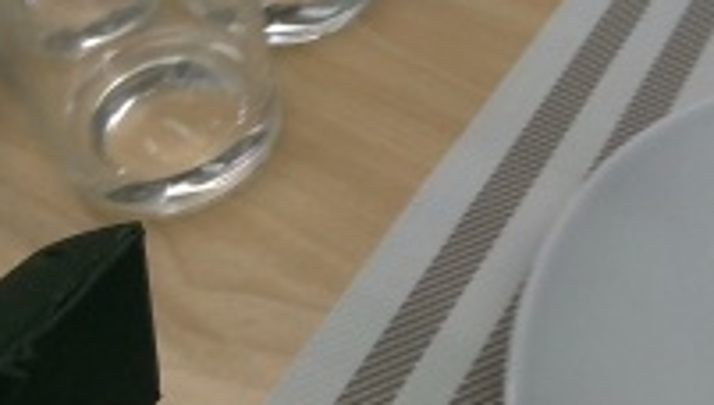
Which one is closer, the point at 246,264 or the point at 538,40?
the point at 246,264

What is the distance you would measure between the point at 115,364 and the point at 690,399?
0.129m

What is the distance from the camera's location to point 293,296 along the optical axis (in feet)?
0.644

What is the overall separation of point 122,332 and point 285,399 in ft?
0.327

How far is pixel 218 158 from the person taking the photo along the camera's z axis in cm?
20.7

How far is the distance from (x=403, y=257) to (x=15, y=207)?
11.1 centimetres

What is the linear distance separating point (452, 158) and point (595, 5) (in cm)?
8.1

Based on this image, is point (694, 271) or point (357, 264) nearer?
point (694, 271)

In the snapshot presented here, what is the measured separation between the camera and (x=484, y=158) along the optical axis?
0.709ft

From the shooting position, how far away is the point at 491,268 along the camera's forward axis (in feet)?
0.637

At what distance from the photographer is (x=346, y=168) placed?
21.9 cm

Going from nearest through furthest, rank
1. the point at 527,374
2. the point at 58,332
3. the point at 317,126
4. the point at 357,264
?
the point at 58,332
the point at 527,374
the point at 357,264
the point at 317,126

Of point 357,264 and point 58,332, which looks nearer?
point 58,332

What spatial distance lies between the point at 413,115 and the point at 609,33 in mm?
70

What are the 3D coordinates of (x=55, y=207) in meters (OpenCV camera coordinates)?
(-0.084, 0.001, 0.223)

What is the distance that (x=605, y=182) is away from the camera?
18.4 centimetres

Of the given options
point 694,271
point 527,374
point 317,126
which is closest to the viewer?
point 527,374

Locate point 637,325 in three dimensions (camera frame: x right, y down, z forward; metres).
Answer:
(0.064, 0.028, 0.172)

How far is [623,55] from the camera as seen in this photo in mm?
235

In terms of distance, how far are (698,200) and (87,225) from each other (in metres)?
0.162

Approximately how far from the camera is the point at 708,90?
0.222m

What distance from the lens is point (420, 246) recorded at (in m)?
0.200

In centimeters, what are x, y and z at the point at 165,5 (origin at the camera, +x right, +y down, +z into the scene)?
(-3.9, -4.1, 16.4)
